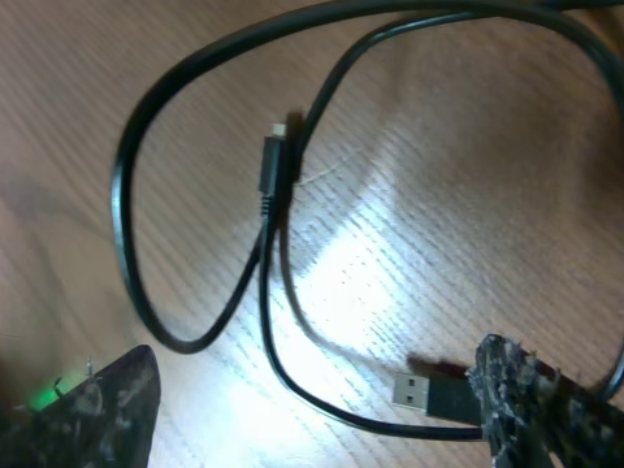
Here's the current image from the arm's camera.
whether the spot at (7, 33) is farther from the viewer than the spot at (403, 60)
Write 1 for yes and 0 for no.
1
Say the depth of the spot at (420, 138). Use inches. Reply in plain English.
Somewhere near 5.6 inches.
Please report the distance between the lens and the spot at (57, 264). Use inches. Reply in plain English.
9.2 inches, roughly.
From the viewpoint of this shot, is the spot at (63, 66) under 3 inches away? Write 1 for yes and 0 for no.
0
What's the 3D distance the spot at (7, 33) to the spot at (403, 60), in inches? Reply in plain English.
Just about 7.8 inches.
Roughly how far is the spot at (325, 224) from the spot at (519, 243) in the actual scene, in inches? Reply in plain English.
Just about 2.7 inches.
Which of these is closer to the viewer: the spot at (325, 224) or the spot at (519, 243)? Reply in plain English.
The nearer one is the spot at (519, 243).
